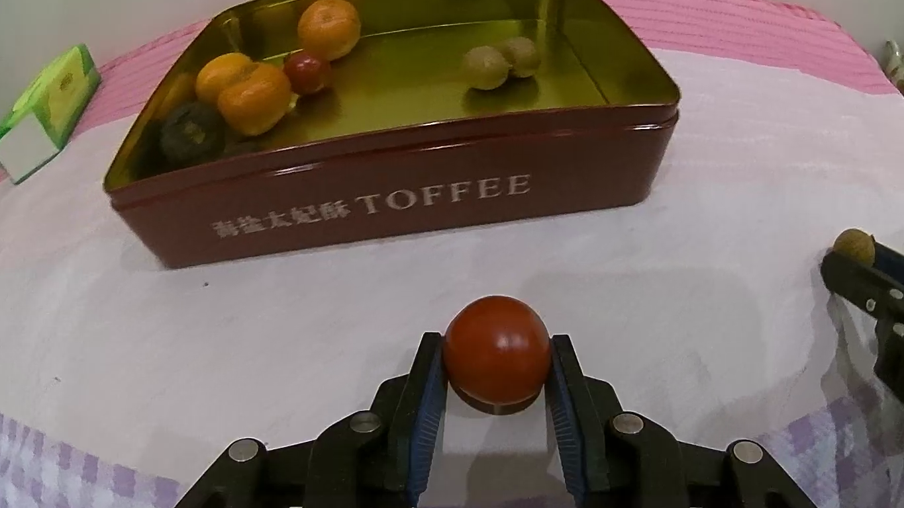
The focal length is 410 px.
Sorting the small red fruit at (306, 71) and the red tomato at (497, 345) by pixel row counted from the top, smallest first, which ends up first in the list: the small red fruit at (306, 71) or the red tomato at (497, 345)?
the small red fruit
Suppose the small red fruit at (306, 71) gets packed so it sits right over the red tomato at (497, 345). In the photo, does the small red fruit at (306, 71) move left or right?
right
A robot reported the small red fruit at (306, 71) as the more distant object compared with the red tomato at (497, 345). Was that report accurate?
yes
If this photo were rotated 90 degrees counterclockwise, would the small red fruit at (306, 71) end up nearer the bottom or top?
bottom
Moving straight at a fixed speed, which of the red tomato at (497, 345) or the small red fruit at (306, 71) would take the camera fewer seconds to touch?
the red tomato
